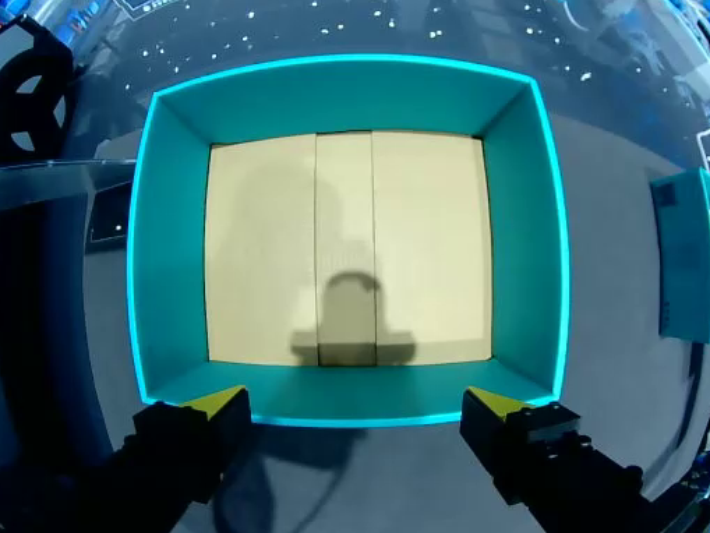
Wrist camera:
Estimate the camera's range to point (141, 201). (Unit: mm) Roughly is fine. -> Approximately 213 millimetres.
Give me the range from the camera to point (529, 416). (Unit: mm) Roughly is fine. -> The camera is 66 millimetres from point (529, 416).
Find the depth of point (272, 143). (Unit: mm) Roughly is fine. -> I'd say 339 millimetres.
